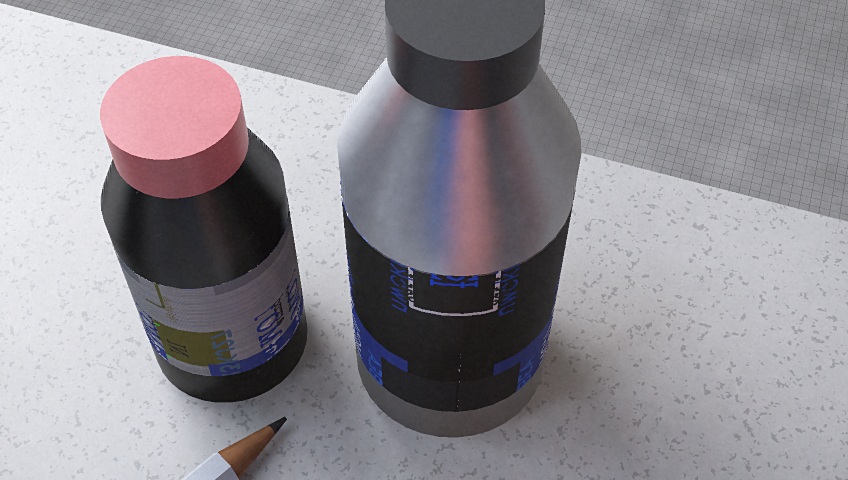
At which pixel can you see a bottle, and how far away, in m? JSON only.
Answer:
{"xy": [202, 230], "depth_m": 0.249}

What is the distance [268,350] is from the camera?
0.962 ft

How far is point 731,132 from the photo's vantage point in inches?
47.98

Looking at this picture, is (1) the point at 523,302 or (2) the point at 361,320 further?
(2) the point at 361,320

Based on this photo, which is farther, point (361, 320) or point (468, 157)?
point (361, 320)

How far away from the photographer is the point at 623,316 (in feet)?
1.058

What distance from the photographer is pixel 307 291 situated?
1.073ft

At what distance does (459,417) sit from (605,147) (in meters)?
0.945

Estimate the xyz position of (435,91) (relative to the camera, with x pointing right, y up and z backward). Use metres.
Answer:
(0.002, 0.028, -0.210)

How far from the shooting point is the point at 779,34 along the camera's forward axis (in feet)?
4.287

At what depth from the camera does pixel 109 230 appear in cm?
25.8

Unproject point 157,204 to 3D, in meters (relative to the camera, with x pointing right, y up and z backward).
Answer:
(-0.058, 0.008, -0.246)

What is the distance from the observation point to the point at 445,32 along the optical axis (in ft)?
0.677

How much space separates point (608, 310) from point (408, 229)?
11.2cm

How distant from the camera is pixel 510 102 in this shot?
0.217 metres

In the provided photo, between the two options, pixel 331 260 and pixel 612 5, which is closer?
pixel 331 260

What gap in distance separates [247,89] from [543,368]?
0.457 ft

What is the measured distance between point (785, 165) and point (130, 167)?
105.3cm
